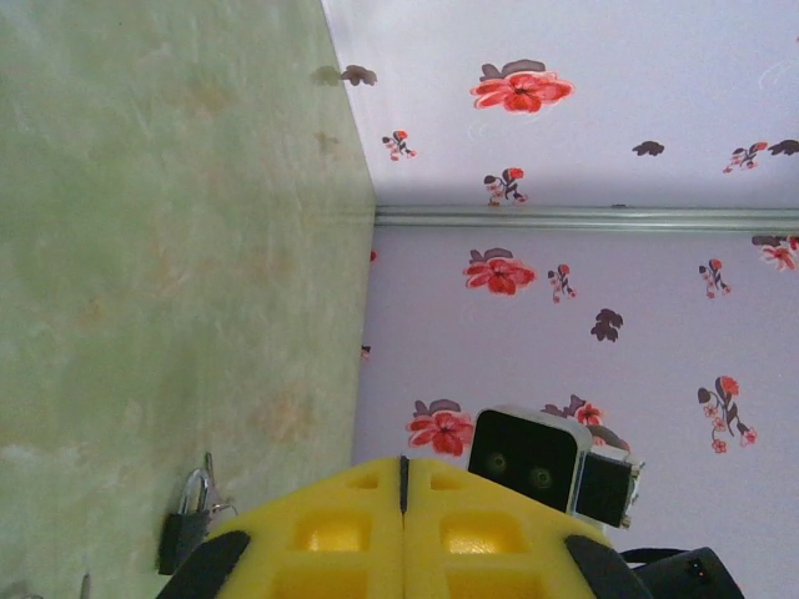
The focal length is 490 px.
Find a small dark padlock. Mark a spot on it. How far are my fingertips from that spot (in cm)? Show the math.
Where the fingertips would meet: at (405, 452), depth ≈ 9.5 cm
Small dark padlock: at (181, 537), depth ≈ 25.0 cm
Ahead = object depth − fingertip depth = 25.0 − 9.5 = 15.5 cm
Right of the fingertips ≈ -11.3 cm
Down from the fingertips ≈ 9.3 cm
Total distance = √(ahead² + right² + down²) = √(15.5² + (-11.3)² + 9.3²) = 21.3 cm
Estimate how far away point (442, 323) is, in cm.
81.7
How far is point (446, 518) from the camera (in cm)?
6.9
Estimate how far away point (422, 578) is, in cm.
5.5
